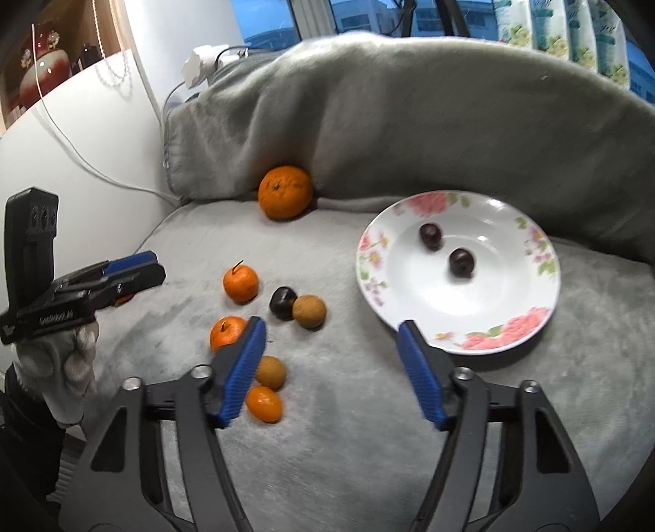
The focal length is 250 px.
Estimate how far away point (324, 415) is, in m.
0.148
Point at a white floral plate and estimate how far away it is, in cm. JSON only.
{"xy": [487, 313], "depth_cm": 16.4}
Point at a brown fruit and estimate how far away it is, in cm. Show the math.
Location: (310, 311)
Edges: (292, 312), (326, 312)
Apparent size = 326 - 292 = 34 px
True size ≈ 2.7 cm
Depth = focal length * true size / apparent size = 250 * 2.7 / 34 = 19.9 cm
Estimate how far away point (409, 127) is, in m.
0.207
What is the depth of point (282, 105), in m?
0.244
